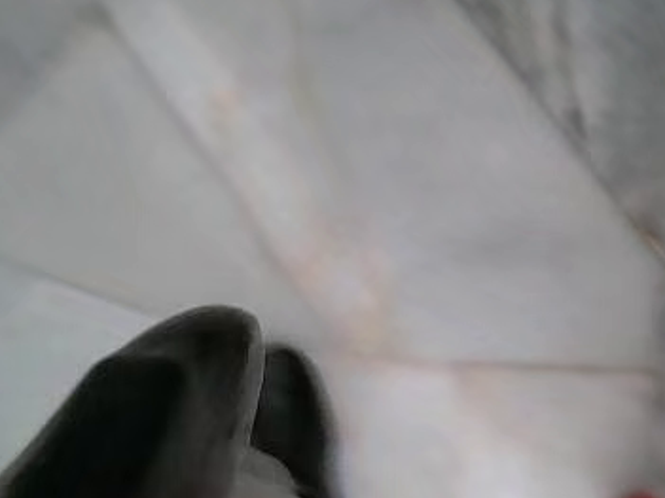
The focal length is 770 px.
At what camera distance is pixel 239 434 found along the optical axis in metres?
0.093

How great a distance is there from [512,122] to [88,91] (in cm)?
35.8

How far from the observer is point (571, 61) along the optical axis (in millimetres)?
641

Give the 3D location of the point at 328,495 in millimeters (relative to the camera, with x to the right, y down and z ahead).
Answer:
(-3, 210, 644)

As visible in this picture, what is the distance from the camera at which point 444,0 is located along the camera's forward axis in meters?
0.649

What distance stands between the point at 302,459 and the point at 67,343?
0.744 feet

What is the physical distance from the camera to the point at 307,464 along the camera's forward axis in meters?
0.616

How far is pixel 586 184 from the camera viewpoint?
63.7 cm

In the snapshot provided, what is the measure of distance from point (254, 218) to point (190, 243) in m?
0.059

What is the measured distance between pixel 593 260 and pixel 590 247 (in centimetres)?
1.2

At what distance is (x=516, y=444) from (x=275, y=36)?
1.316 feet

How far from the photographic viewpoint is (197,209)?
0.665 m

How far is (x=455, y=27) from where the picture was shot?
64.8 centimetres

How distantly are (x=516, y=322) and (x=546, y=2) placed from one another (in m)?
0.272

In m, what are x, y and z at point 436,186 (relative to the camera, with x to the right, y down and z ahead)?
(0.090, -0.053, 0.648)

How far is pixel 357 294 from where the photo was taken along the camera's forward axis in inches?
25.67

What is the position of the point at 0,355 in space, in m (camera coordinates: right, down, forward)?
(-0.280, 0.091, 0.677)

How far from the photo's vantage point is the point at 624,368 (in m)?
0.629
